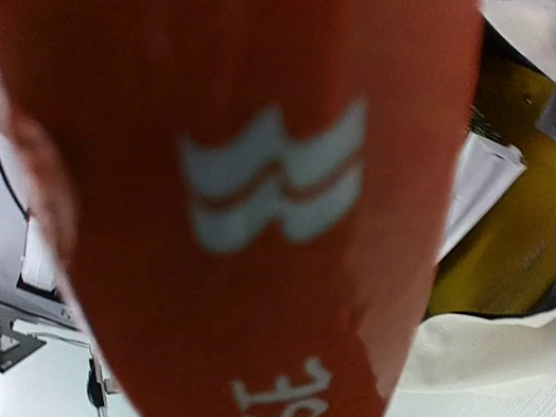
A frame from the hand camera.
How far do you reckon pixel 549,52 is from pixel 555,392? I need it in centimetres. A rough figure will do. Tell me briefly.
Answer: distance from pixel 549,52 to pixel 555,392 is roughly 25 centimetres
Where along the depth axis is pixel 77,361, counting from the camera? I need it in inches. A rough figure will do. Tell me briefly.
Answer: In camera coordinates, pixel 77,361 has a depth of 40 inches.
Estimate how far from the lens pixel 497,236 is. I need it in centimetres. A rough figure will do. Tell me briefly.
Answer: From where the picture was taken, pixel 497,236 is about 25 centimetres away.
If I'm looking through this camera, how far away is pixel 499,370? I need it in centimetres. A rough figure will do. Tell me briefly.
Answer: From the viewpoint of this photo, pixel 499,370 is 21 centimetres away.
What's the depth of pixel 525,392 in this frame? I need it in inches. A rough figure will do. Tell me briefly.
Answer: Seen from the camera, pixel 525,392 lies at a depth of 9 inches.
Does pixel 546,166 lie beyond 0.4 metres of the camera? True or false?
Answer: false
